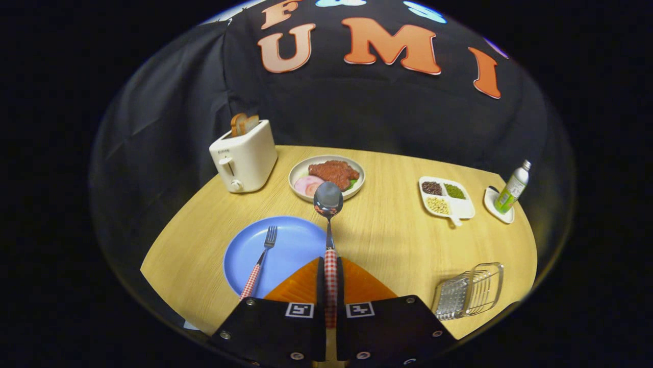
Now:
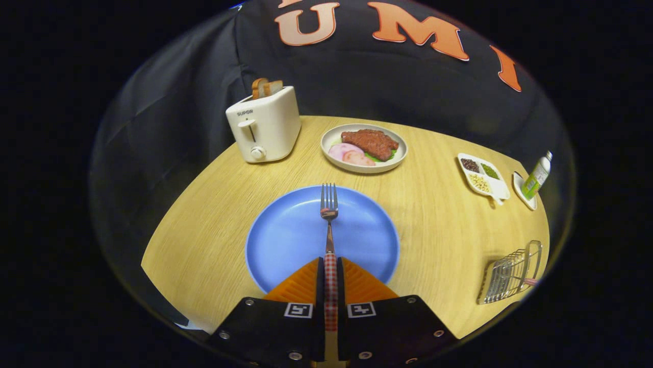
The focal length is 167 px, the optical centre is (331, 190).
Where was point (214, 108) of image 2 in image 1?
[204, 133]
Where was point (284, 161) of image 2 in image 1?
[259, 192]
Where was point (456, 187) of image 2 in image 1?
[411, 211]
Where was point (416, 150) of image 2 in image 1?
[378, 177]
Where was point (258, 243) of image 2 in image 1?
[233, 259]
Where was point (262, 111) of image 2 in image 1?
[238, 150]
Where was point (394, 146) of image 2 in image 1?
[354, 176]
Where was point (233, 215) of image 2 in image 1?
[217, 236]
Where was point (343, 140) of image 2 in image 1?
[309, 172]
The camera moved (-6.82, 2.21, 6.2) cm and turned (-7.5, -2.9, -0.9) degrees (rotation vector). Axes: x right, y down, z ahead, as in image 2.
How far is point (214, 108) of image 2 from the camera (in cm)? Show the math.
In image 1: (204, 133)
Lens distortion: too large to triangulate
Depth by eye ≈ 58.4 cm
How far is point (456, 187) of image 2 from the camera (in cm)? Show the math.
In image 1: (411, 211)
Lens distortion: too large to triangulate
Depth by eye ≈ 29.6 cm
